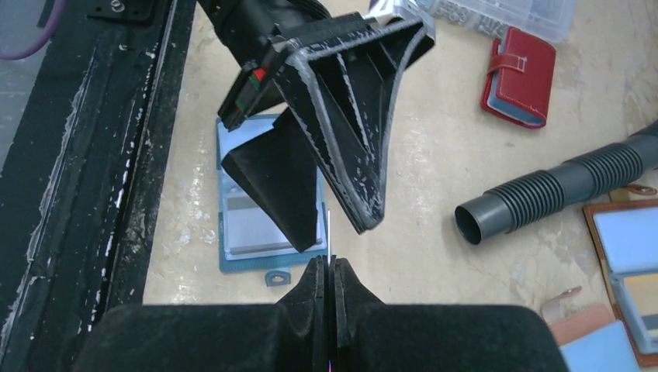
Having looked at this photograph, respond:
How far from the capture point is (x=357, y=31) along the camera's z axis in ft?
0.54

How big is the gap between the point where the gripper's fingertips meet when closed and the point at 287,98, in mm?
79

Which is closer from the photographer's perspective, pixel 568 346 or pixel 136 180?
pixel 568 346

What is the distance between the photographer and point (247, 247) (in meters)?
0.31

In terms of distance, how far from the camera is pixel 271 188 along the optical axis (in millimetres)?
209

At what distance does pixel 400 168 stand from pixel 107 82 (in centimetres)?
33.0

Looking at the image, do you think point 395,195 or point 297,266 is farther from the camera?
point 395,195

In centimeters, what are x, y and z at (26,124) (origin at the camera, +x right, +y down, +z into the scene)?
(-30.9, -6.6, 33.3)

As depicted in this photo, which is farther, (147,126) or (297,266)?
(147,126)

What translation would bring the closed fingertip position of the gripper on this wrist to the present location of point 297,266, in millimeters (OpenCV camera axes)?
(-33, 37, 173)

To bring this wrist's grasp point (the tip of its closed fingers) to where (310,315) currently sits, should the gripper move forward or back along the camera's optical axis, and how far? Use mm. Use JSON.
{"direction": "back", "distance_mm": 72}

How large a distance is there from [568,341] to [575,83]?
308mm

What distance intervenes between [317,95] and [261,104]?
0.159 feet

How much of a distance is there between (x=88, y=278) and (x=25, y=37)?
28.0cm

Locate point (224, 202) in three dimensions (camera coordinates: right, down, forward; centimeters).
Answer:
(-10.6, 1.2, 32.5)

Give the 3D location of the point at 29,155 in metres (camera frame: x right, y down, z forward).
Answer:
(-0.298, -0.033, 0.324)

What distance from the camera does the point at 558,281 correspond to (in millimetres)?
336

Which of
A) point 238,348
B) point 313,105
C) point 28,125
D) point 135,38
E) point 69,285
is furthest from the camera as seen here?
point 135,38

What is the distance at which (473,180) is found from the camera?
36.3 cm

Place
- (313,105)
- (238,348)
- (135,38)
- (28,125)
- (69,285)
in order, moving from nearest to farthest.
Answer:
(238,348)
(313,105)
(69,285)
(28,125)
(135,38)

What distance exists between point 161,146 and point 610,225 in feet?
1.55

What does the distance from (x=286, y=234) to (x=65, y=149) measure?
0.905 feet

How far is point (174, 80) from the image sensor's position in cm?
37.2

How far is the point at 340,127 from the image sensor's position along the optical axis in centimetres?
15.6

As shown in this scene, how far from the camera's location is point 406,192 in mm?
352

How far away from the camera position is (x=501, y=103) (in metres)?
0.37

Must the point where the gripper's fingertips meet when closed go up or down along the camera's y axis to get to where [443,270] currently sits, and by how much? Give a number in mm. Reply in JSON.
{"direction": "down", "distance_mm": 44}
